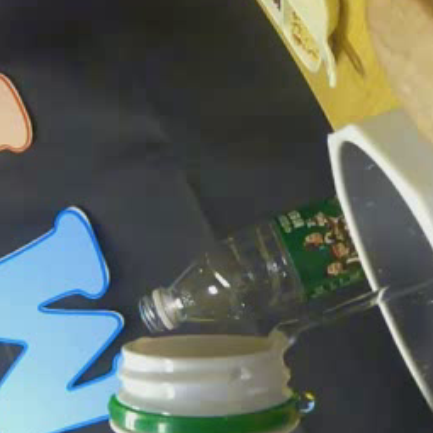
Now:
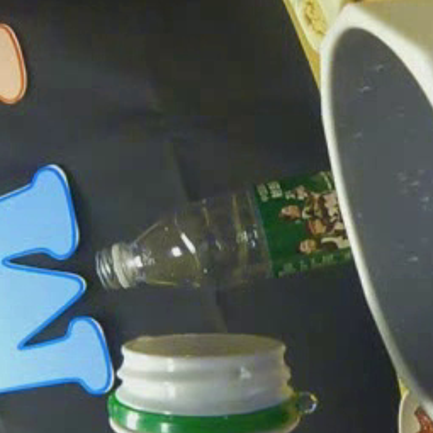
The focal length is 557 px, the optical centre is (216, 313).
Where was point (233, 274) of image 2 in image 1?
[269, 303]
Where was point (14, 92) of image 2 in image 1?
[21, 140]
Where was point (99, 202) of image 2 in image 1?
[122, 238]
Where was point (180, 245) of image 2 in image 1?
[215, 283]
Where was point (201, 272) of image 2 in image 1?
[239, 306]
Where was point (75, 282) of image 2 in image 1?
[113, 319]
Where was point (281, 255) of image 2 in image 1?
[311, 280]
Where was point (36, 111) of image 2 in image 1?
[45, 156]
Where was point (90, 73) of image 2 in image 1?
[92, 112]
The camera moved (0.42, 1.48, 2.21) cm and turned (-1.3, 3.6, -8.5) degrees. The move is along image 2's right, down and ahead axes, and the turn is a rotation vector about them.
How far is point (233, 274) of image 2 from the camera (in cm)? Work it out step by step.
In image 1: (269, 303)
Lens distortion: too large to triangulate
Estimated depth ~ 32.7 cm
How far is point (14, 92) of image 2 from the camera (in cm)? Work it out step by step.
In image 1: (21, 140)
Lens distortion: too large to triangulate
Estimated depth ~ 82.1 cm
